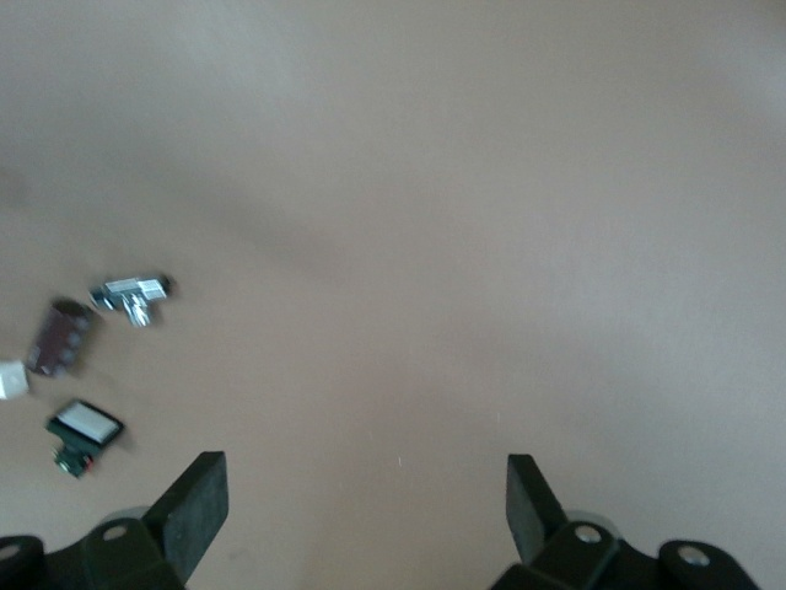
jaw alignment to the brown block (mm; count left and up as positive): [+265, +11]
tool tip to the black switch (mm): 348
